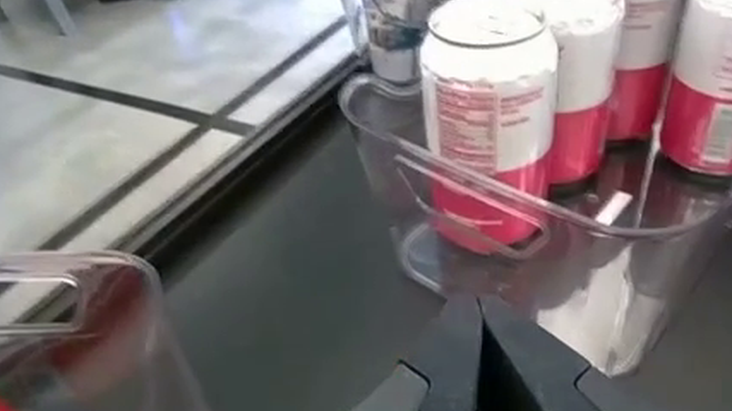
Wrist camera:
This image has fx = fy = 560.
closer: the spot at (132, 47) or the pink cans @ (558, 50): pink cans @ (558, 50)
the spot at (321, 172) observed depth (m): 0.4
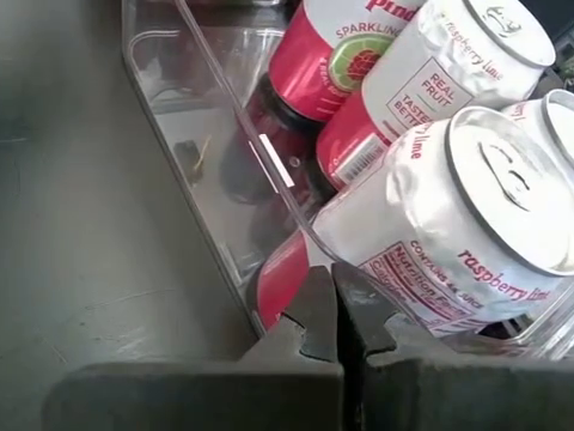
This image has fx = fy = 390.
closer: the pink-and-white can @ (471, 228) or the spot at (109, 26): pink-and-white can @ (471, 228)
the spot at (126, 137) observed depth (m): 0.2
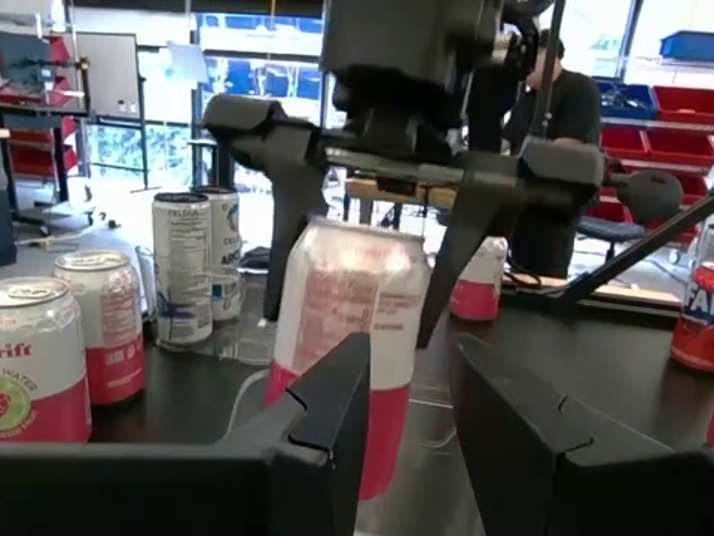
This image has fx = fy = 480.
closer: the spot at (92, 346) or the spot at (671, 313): spot at (92, 346)
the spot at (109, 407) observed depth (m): 0.4
